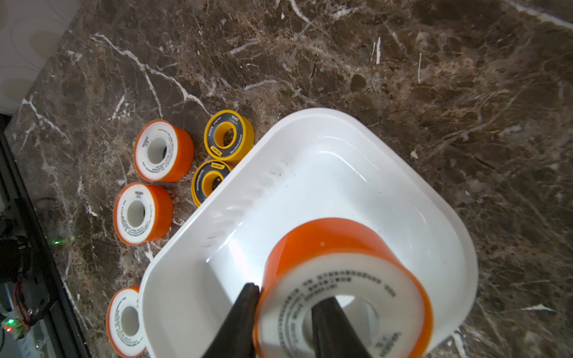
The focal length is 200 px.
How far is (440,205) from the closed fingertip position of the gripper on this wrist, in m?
0.101

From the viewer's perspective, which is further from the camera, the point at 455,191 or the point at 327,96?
the point at 327,96

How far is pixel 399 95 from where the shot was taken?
0.632ft

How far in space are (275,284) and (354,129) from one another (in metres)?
0.104

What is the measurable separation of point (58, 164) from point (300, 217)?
432 millimetres

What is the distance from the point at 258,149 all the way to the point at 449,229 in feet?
0.440

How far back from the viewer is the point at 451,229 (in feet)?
0.385

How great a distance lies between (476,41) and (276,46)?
193mm

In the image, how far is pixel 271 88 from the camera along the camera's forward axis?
23.4 cm

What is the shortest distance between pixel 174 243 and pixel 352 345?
0.543 feet

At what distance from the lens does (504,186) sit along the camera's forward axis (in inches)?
6.41

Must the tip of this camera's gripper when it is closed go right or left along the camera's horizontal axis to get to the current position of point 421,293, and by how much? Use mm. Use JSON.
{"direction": "right", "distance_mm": 53}

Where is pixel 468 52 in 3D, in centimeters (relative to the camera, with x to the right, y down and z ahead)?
(16.4, -10.4, 17.9)

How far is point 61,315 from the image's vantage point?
30.2 centimetres

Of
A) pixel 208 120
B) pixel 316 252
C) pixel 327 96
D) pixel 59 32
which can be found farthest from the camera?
pixel 59 32

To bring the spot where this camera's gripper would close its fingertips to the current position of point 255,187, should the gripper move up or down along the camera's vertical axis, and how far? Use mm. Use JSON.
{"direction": "up", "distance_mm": 42}

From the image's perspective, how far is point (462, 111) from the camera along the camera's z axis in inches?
6.94

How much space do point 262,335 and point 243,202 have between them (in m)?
0.122

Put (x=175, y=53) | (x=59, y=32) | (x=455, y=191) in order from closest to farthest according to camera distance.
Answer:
1. (x=455, y=191)
2. (x=175, y=53)
3. (x=59, y=32)

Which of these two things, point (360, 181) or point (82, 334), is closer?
point (360, 181)

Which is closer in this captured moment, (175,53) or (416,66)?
(416,66)

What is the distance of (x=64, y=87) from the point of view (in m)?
0.358

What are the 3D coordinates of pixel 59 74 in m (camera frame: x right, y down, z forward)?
(-0.414, -0.175, 0.366)

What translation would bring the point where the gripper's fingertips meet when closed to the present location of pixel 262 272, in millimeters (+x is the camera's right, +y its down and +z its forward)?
(-25, 44, 119)

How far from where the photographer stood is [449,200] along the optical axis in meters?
0.173

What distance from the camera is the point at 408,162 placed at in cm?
18.5

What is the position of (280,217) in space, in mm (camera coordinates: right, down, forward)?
(-5, 40, 213)
